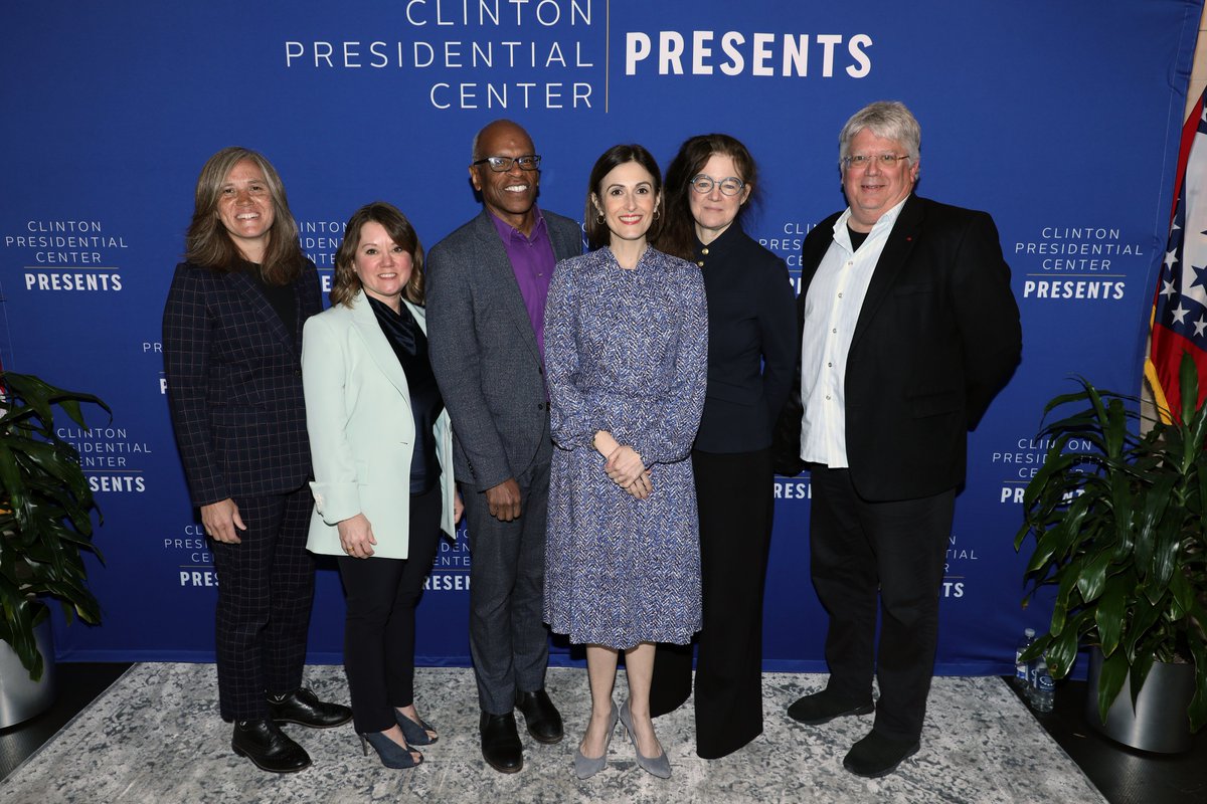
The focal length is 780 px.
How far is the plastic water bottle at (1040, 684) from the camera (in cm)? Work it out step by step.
Opposite edges: (1044, 657), (1040, 712)
Actual size ≈ 21.4 cm
Apparent size = √((1044 − 1040)² + (712 − 657)²) = 55 px
Distance = focal length × actual size ÷ apparent size = 780 × 21.4 ÷ 55 = 303.5 cm
